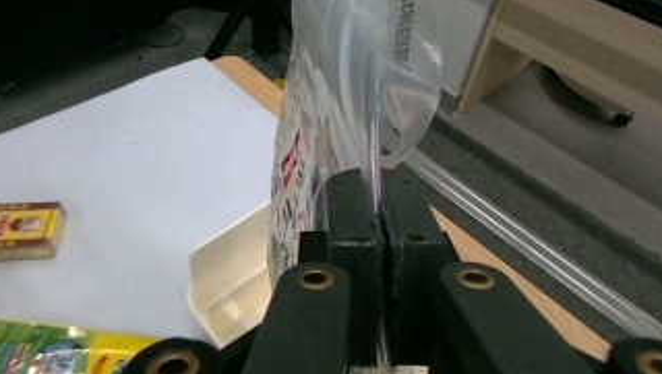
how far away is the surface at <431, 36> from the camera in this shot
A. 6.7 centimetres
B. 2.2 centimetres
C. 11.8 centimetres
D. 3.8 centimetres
C.

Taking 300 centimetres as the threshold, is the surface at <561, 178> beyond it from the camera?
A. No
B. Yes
A.

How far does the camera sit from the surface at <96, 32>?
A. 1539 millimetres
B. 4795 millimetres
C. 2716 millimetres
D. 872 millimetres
A.

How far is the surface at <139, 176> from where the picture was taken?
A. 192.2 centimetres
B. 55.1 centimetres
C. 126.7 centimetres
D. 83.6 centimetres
B.

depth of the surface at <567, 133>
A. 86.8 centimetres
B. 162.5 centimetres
B.

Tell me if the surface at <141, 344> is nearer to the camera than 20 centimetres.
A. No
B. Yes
A.

